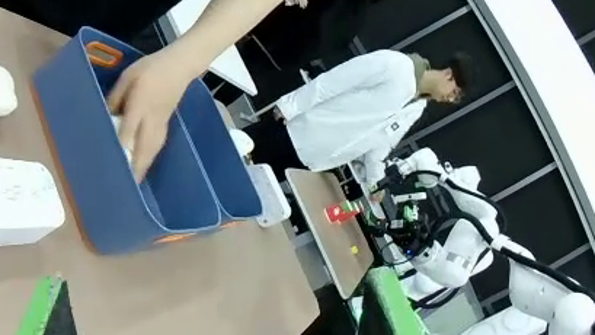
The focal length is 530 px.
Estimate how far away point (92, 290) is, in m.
0.552
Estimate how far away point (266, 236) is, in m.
1.142
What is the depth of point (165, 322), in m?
0.642
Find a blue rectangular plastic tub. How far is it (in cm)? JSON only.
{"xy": [125, 216], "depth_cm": 55.6}
